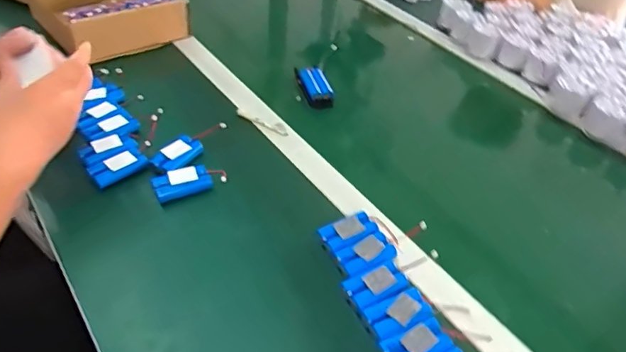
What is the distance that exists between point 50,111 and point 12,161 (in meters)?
0.065

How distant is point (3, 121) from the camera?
49.4cm

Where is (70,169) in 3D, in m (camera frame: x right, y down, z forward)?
(-0.306, -0.007, 0.630)

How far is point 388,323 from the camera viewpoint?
477 mm

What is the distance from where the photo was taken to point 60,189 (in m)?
0.615

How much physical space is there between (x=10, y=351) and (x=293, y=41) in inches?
41.50

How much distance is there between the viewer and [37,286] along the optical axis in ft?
2.169

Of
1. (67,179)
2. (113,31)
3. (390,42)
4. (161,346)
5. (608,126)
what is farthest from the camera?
(390,42)

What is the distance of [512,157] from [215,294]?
107.2 cm

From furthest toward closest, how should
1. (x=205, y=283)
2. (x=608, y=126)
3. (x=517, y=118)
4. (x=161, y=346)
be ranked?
(x=517, y=118) → (x=608, y=126) → (x=205, y=283) → (x=161, y=346)

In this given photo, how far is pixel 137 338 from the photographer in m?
0.476

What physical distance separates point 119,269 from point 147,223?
6.8cm

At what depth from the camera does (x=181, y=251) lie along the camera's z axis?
1.822 feet

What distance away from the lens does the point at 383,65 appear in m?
1.617

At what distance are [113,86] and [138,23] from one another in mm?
160

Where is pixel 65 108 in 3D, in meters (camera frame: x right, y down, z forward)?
(-0.266, -0.073, 0.537)

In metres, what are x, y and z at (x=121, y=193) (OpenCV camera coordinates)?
(-0.235, 0.021, 0.610)

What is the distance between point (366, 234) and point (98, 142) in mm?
370

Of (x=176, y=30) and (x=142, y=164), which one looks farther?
(x=176, y=30)

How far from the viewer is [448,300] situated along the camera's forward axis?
50.6 cm

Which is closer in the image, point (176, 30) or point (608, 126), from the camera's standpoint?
point (608, 126)

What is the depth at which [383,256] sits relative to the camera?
0.536 m

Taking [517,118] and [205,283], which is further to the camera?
[517,118]
